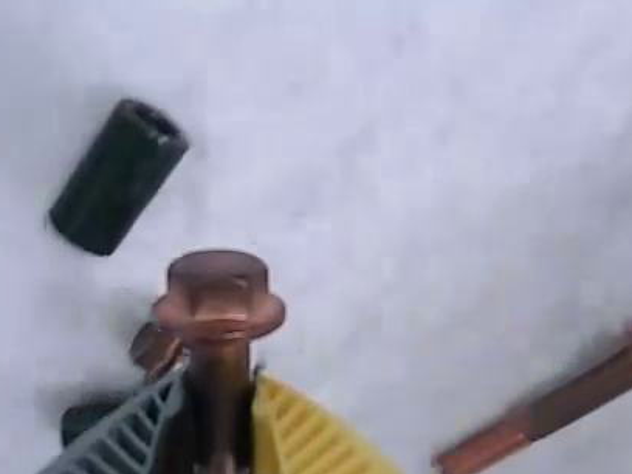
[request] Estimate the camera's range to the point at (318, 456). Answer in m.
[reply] About 0.106 m.
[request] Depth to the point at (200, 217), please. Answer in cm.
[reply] About 17.4 cm.
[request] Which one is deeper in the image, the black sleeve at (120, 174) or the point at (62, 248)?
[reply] The point at (62, 248).
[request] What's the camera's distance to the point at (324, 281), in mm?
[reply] About 182 mm.
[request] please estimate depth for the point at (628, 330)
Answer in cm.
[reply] About 19.2 cm.
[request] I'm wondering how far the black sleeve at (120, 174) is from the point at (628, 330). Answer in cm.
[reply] About 13.7 cm.
